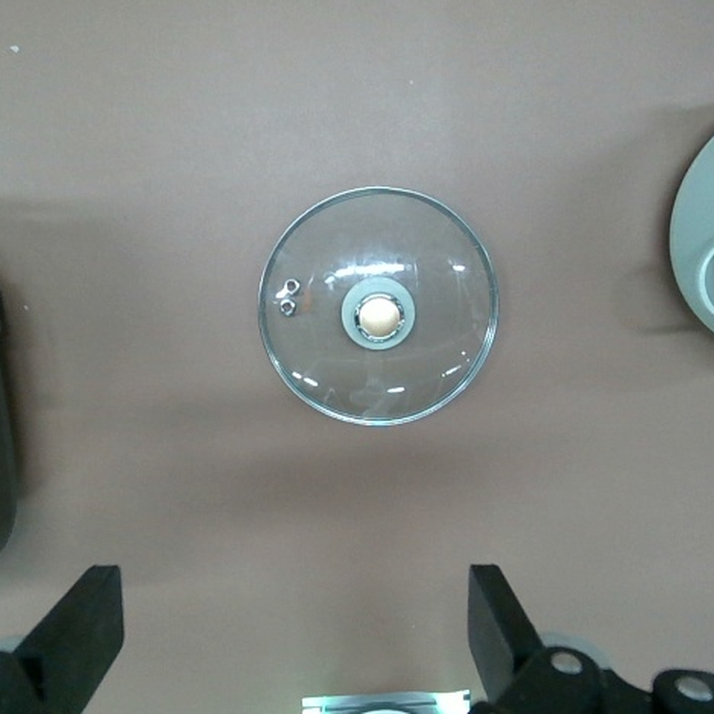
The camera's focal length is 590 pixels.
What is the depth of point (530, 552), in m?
0.64
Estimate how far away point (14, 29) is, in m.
0.55
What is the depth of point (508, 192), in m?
0.57
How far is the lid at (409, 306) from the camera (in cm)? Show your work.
Physical size ≈ 24.0 cm
Endpoints: (259, 306), (497, 306)
Apparent size = 497 - 259 = 238 px
Depth = focal length · physical size / apparent size = 590 · 24.0 / 238 = 59.5 cm
